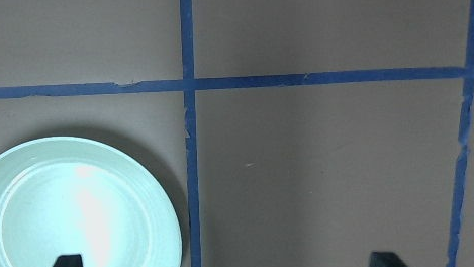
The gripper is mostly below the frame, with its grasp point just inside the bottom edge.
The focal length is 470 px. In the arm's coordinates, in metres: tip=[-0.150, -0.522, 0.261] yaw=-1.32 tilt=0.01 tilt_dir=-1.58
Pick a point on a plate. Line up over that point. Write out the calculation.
Plate: at (52, 197)
Spot straight below the gripper: (208, 134)
Gap right in the image ≈ -0.140 m
Gap up in the image ≈ -0.055 m
Image right, in the arm's axes = (cos(yaw), sin(yaw)) = (cos(-1.32), sin(-1.32)) = (0.248, -0.969)
Image up, in the arm's axes = (-sin(yaw), cos(yaw)) = (0.969, 0.248)
Move = gap right × image right + gap up × image up = -0.140 × (0.248, -0.969) + (-0.055) × (0.969, 0.248) = (-0.088, 0.122) m
Goal = tip + move = (-0.150, -0.522) + (-0.088, 0.122) = (-0.238, -0.400) m
Length of the move = √((-0.088)² + 0.122²) = 0.150 m
Lined up to begin with (within 0.02 m)? 0.150 ≥ 0.02, so no
